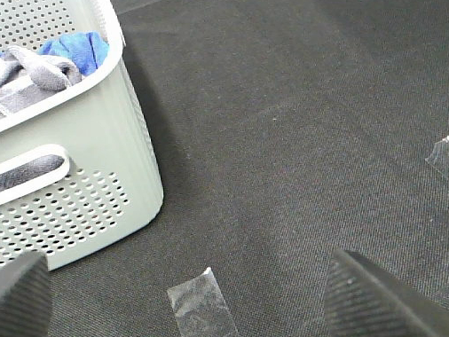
What is the fingertip distance to the bright blue cloth near (86, 49)?
A: 447 mm
B: 231 mm
A: 447 mm
What is the fingertip distance to the grey perforated plastic basket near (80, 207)?
A: 525 mm
B: 270 mm
C: 139 mm
B: 270 mm
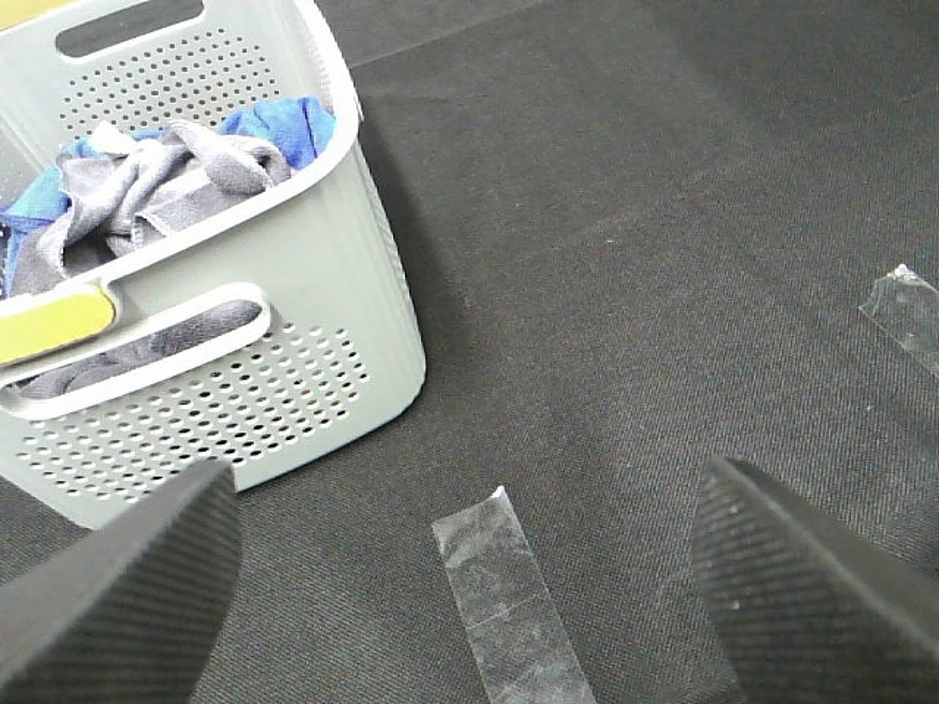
What is the fingertip distance to the grey perforated plastic basket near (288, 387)?
A: 270 mm
B: 464 mm
A: 270 mm
What is the fingertip distance to the blue cloth near (298, 125)?
A: 307 mm
B: 447 mm
B: 447 mm
